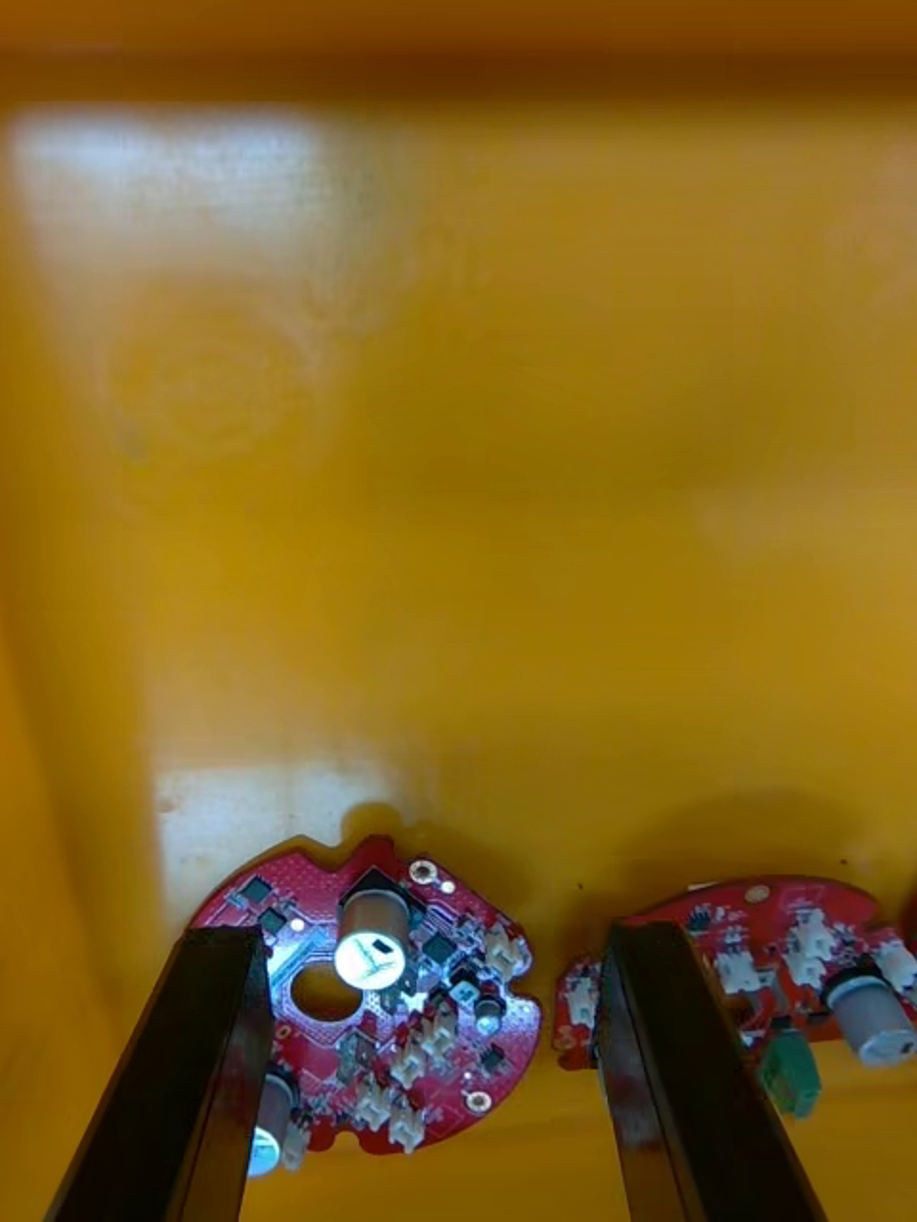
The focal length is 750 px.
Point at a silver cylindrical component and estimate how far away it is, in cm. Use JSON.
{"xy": [371, 936], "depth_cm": 15.8}
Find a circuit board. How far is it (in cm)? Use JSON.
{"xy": [421, 1058], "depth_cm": 17.8}
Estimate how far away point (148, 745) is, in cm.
16.1
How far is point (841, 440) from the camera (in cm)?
15.2
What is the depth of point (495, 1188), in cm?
20.7
